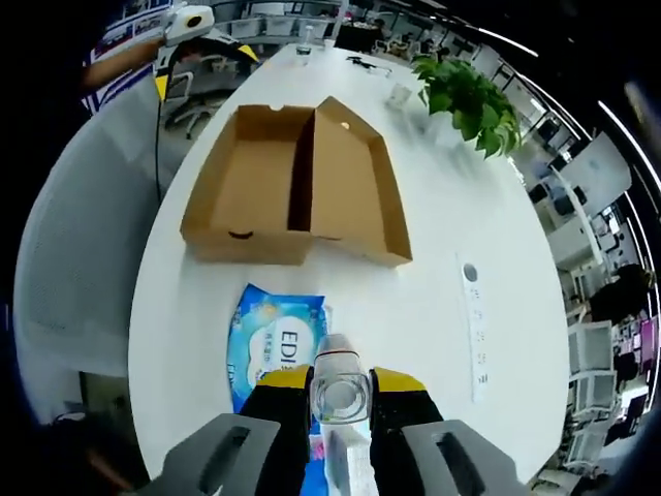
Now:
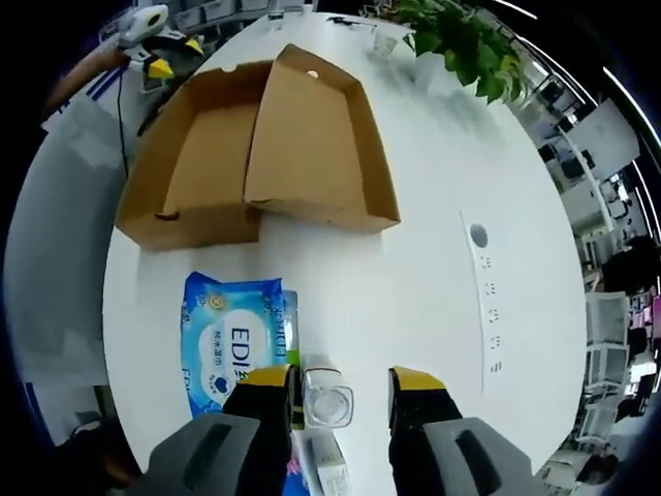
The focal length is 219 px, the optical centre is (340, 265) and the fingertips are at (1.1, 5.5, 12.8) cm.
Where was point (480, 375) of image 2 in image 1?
[470, 386]
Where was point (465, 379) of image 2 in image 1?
[455, 388]
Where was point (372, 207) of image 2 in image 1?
[390, 246]
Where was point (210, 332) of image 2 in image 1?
[261, 333]
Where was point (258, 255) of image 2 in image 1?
[303, 275]
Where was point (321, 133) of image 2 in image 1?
[354, 182]
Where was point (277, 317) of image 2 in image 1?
[322, 325]
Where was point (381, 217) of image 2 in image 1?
[397, 255]
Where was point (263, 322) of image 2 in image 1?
[309, 328]
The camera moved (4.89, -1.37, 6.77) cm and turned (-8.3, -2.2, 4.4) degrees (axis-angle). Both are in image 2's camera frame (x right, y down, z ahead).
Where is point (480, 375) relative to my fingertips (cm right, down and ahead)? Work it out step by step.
Match in image 1: (470, 386)
Lens distortion: too large to triangulate
Depth ≈ 24.5 cm
Right of the camera ≈ 20.8 cm
Down from the camera ≈ 16.3 cm
From the fingertips = (right, down, depth) - fingertips = (20.8, 16.3, 24.5) - (1.1, 5.5, 12.8) = (19.7, 10.8, 11.7) cm
Would the fingertips close on that exact spot? no
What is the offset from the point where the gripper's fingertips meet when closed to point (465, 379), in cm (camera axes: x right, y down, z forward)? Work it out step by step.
Match in image 1: (455, 388)
Lens distortion: too large to triangulate
Depth ≈ 24.0 cm
Right of the camera ≈ 17.5 cm
Down from the camera ≈ 16.0 cm
From the fingertips = (right, down, depth) - fingertips = (17.5, 16.0, 24.0) - (1.1, 5.5, 12.8) = (16.4, 10.5, 11.2) cm
Would the fingertips close on that exact spot? no
